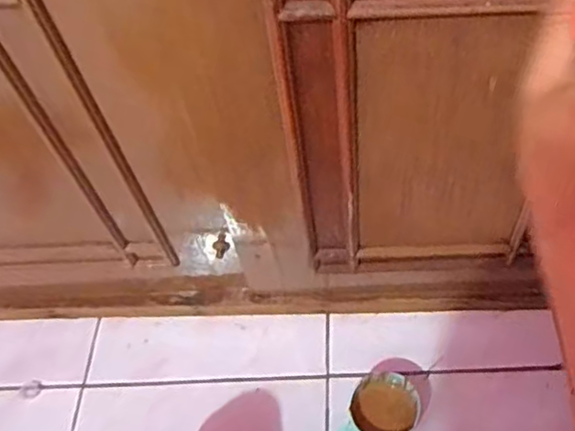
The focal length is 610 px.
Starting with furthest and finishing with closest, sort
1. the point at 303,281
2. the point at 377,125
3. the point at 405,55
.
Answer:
the point at 303,281 > the point at 377,125 > the point at 405,55

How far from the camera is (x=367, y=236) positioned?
674 millimetres

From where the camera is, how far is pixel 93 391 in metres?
0.82

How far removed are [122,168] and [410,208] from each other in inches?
11.68

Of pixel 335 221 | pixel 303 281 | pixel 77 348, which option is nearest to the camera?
pixel 335 221

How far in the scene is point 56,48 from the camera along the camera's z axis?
1.651 ft

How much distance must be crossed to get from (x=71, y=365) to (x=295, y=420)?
0.31 m

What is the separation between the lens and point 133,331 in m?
0.86

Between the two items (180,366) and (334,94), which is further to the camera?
(180,366)

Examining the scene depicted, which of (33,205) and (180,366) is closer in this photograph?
(180,366)

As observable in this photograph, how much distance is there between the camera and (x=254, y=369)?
2.641 feet

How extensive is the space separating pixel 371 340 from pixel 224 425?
210mm

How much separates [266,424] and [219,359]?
10.8 centimetres

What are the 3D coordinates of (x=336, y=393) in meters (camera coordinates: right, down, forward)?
(0.064, 0.223, 0.765)

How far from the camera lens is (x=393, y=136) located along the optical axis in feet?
1.77

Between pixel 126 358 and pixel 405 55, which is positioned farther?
pixel 126 358

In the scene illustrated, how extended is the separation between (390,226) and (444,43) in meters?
0.25

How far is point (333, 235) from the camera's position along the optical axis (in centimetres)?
67.4

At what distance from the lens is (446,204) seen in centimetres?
61.6

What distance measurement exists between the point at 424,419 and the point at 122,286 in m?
0.42

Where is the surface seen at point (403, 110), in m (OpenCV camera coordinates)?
(0.102, -0.091, 0.517)

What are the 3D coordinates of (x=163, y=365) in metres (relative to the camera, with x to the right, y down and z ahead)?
(-0.156, 0.195, 0.830)

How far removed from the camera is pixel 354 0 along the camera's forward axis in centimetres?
41.2
